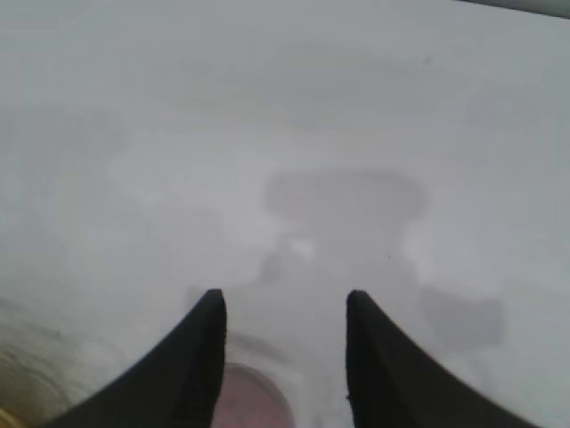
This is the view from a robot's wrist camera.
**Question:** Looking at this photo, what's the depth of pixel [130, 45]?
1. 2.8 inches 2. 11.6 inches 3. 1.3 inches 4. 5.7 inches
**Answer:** 2

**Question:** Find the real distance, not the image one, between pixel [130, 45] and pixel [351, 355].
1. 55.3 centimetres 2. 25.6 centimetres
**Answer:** 2

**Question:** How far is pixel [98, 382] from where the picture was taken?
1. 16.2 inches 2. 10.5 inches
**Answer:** 2

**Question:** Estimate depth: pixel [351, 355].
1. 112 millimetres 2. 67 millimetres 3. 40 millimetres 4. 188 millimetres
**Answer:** 1

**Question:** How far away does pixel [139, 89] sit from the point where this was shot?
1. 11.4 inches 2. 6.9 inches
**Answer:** 1

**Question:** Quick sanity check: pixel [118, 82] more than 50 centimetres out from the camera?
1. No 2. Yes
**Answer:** 1

